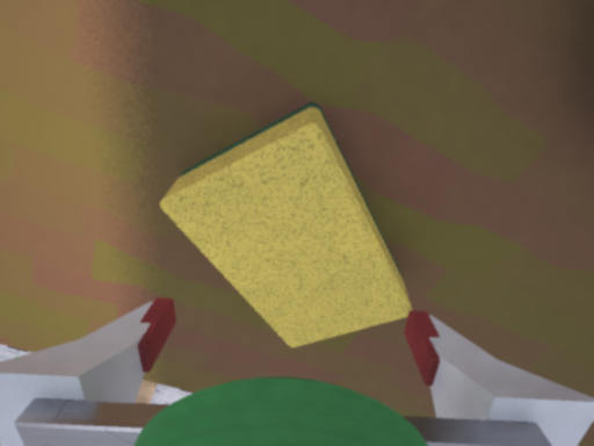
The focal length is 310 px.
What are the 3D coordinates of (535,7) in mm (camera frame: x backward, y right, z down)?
(-107, 82, -74)

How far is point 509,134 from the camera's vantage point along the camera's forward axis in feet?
0.437

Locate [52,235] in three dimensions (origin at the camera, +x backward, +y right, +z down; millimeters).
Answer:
(-179, -139, 7)

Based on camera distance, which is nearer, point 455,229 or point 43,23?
point 43,23

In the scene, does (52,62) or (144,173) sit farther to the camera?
(144,173)

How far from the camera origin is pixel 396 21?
112mm

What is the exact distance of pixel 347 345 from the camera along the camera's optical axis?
0.751 feet

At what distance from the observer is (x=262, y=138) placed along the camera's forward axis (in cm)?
12.2

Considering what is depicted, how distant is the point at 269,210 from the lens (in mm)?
127

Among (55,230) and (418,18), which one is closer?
(418,18)

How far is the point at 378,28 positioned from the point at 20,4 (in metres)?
0.130

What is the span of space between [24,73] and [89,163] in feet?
0.134

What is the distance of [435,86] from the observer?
0.406 ft

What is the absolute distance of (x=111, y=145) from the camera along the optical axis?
0.476ft

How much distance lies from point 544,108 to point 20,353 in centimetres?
229.2

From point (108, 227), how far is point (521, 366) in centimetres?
29.7

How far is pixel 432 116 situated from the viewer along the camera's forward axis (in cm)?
13.1
